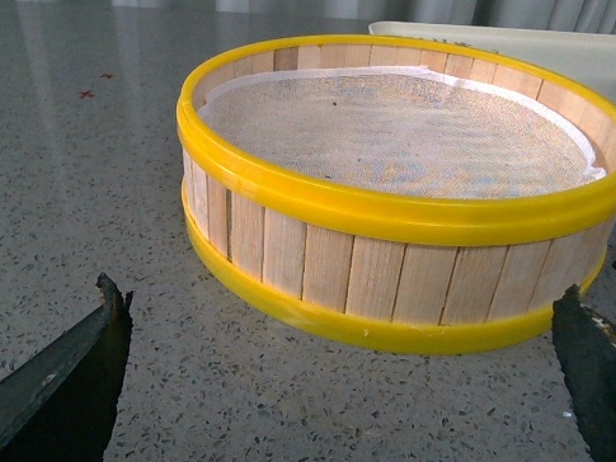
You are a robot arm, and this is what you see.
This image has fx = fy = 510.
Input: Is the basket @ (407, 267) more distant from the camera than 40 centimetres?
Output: No
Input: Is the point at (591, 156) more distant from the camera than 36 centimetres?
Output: No
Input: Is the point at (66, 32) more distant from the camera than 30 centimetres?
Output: Yes
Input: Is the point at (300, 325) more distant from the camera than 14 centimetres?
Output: Yes
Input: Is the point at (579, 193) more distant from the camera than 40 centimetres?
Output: No
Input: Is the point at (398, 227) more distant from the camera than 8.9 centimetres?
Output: Yes
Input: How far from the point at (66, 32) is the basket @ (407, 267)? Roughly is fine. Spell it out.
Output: Fifty-six centimetres
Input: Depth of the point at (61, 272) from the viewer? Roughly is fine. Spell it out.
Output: Twenty-two centimetres
